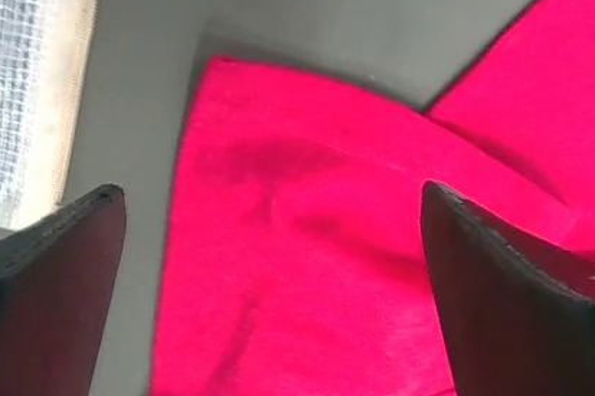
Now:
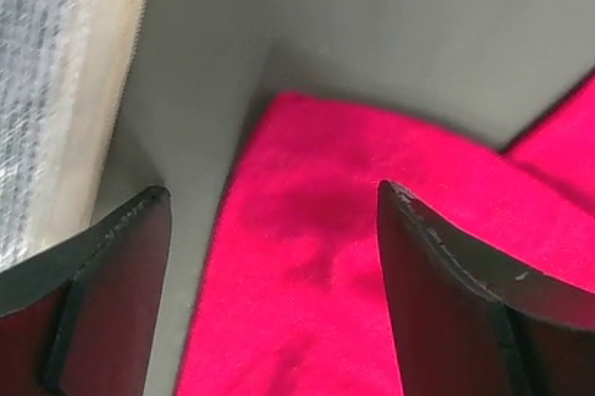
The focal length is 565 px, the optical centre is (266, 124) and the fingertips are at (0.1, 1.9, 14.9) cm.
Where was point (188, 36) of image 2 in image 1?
[136, 12]
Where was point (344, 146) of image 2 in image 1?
[277, 104]
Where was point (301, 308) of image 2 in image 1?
[255, 252]
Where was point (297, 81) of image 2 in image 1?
[229, 46]
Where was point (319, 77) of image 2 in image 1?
[248, 43]
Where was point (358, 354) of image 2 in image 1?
[308, 296]
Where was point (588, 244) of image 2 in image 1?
[512, 197]
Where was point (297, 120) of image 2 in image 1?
[233, 81]
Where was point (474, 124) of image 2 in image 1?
[393, 85]
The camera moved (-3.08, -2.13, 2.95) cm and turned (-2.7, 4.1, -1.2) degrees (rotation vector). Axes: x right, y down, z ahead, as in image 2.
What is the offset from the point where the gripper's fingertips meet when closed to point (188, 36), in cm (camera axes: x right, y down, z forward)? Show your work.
In image 1: (136, 12)
Lens distortion: small
With the camera's turn undone = (136, 12) rotated by (2.7, -4.1, 1.2) degrees = (94, -22)
Parallax in x = 94 - 188 = -94 px
Pixels from centre = 94 - 266 = -172 px
Depth = (focal length · move right - pixels from centre · move ahead) / parallax = (565 · (-3.08) - (-172) · 2.95) / (-94) = (-1740.2 - (-507.4)) / (-94) = -1232.8 / (-94) = 13.1 cm
Right of the camera = (x - centre x) · depth / focal length = (188 - 266) · 13.1 / 565 = -1.8 cm
Down from the camera = (y - centre y) · depth / focal length = (36 - 124) · 13.1 / 565 = -2.0 cm
Offset = (right, down, depth) - fingertips = (-1.8, -2.0, 13.1) - (0.1, 1.9, 14.9) = (-1.9, -3.9, -1.8) cm
Between the fingers? no
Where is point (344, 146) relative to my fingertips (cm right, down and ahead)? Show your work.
In image 1: (277, 104)
Lens distortion: small
With the camera's turn undone = (277, 104) rotated by (2.7, -4.1, 1.2) degrees = (237, 77)
Parallax in x = 237 - 344 = -107 px
Pixels from centre = 237 - 266 = -29 px
Depth = (focal length · move right - pixels from centre · move ahead) / parallax = (565 · (-3.08) - (-29) · 2.95) / (-107) = (-1740.2 - (-85.55)) / (-107) = -1654.65 / (-107) = 15.5 cm
Right of the camera = (x - centre x) · depth / focal length = (344 - 266) · 15.5 / 565 = 2.1 cm
Down from the camera = (y - centre y) · depth / focal length = (146 - 124) · 15.5 / 565 = 0.6 cm
Offset = (right, down, depth) - fingertips = (2.1, 0.6, 15.5) - (0.1, 1.9, 14.9) = (2.0, -1.3, 0.6) cm
Between the fingers? maybe
